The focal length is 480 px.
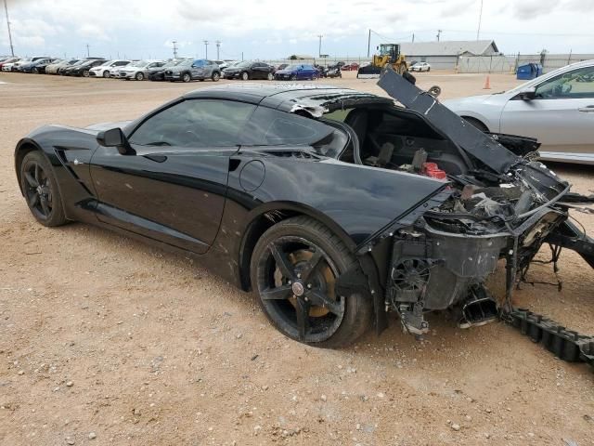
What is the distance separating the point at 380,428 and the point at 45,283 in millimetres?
2699

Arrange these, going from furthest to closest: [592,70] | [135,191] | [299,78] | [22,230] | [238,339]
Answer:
[299,78], [592,70], [22,230], [135,191], [238,339]

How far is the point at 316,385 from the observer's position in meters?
2.56

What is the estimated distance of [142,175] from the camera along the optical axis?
3.52 m

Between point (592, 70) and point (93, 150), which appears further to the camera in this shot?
point (592, 70)

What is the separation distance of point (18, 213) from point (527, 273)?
5.02 metres

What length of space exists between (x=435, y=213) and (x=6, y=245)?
3.78 m

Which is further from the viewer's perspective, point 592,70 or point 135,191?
point 592,70

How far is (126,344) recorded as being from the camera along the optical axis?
9.50ft

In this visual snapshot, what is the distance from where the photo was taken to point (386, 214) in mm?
2375

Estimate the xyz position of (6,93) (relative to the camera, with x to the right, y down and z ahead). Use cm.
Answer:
(-1298, -580, 2127)

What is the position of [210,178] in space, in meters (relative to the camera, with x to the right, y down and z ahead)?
(-0.56, -0.29, 3.09)

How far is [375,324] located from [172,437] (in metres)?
1.18

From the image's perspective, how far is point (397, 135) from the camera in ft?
13.8

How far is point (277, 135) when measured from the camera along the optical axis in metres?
3.05

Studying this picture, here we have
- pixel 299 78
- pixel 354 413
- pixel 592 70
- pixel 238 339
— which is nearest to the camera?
pixel 354 413

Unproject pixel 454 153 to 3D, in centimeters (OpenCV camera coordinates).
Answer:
(128, -56, 387)

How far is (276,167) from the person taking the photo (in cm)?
281

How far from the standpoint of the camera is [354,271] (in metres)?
2.51

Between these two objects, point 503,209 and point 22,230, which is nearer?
point 503,209

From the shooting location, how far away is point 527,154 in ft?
12.6

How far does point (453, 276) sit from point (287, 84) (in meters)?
2.22

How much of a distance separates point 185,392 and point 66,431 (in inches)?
22.5
